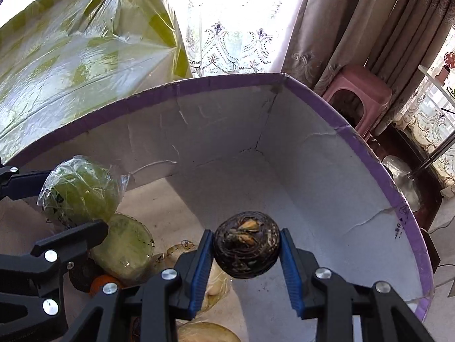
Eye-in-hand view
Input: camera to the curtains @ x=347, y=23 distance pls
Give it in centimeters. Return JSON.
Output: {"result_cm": 56.2}
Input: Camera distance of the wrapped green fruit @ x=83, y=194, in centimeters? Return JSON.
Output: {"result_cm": 9.0}
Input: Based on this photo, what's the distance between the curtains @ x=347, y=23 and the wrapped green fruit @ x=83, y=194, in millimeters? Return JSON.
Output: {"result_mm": 963}
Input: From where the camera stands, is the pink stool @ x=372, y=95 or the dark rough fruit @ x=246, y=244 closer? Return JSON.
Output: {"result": "dark rough fruit"}
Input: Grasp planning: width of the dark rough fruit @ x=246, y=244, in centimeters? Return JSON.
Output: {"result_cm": 3.6}
